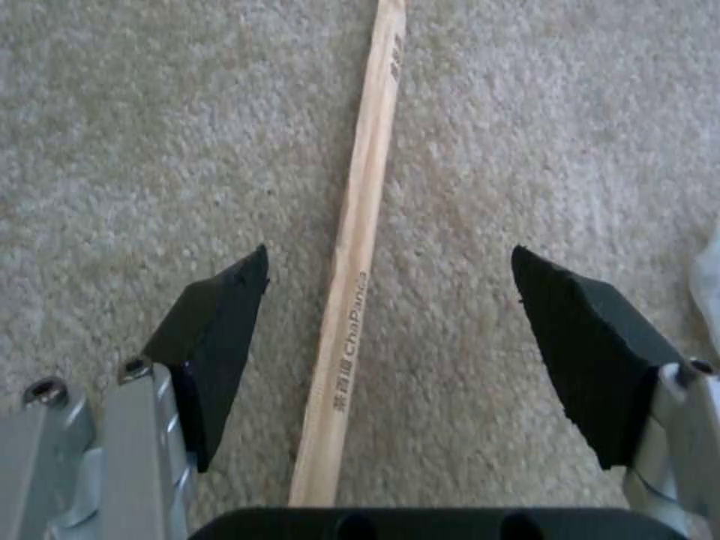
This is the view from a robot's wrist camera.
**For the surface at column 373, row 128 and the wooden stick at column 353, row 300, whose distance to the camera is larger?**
The surface at column 373, row 128.

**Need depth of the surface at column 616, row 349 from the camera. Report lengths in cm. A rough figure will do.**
About 8 centimeters.

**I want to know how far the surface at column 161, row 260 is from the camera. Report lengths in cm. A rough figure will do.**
About 14 centimeters.

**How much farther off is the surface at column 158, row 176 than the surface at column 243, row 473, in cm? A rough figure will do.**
About 2 centimeters.

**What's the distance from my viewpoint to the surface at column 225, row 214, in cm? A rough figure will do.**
About 15 centimeters.

